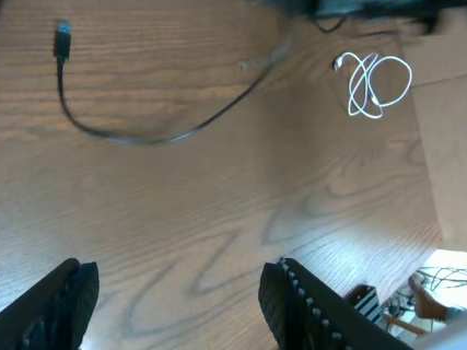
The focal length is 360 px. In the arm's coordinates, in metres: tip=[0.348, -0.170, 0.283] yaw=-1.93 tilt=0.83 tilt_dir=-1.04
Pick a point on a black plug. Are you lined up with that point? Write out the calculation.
Black plug: pixel (63, 36)
Going straight down, the gripper lands at: (4, 227)
Offset right in the picture: about 0.040 m
Offset up in the picture: about 0.201 m
Picture right, in the arm's axes = (cos(yaw), sin(yaw)) = (cos(-1.93), sin(-1.93)) = (-0.352, -0.936)
Picture up, in the arm's axes = (-sin(yaw), cos(yaw)) = (0.936, -0.352)
Move = offset right * picture right + offset up * picture up = 0.040 * (-0.352, -0.936) + 0.201 * (0.936, -0.352) = (0.174, -0.108) m
Target = tip + move = (0.348, -0.170) + (0.174, -0.108) = (0.522, -0.278) m
Length of the move = sqrt(0.174^2 + (-0.108)^2) = 0.205 m
Lined up (within 0.02 m)? 0.205 >= 0.02, so no
